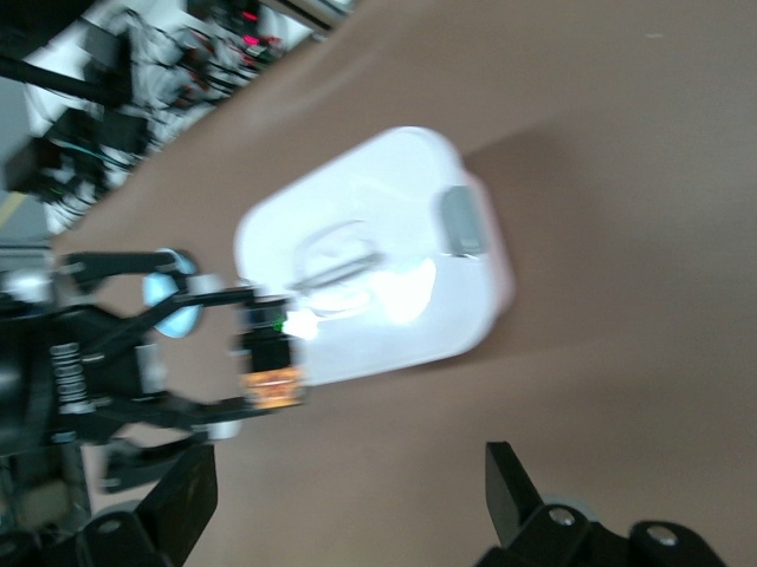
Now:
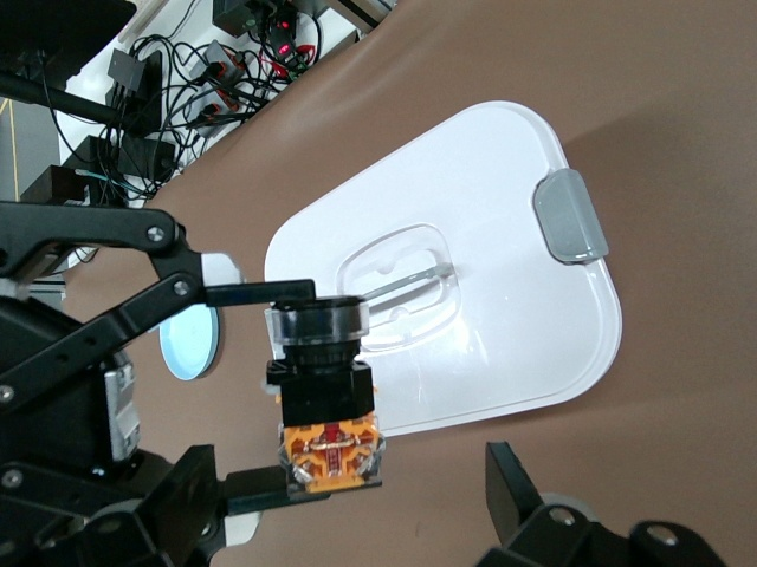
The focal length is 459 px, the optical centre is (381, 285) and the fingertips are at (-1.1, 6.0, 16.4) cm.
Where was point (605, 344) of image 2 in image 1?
[484, 314]
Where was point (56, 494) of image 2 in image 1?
[120, 412]
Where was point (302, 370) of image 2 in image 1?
[250, 342]
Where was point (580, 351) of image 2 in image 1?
[466, 318]
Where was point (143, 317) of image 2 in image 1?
[158, 315]
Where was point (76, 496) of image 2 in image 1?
[130, 413]
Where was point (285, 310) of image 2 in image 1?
[237, 309]
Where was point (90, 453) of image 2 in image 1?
[133, 390]
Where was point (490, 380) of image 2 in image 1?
[406, 339]
